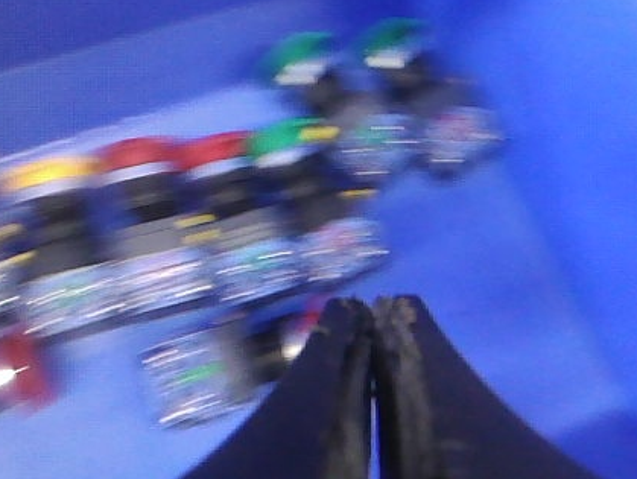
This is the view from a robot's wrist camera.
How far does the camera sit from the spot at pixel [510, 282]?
0.347 meters.
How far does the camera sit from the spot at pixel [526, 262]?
0.349 meters.
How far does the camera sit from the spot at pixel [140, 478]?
0.315 meters.
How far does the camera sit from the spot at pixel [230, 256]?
0.309 meters.
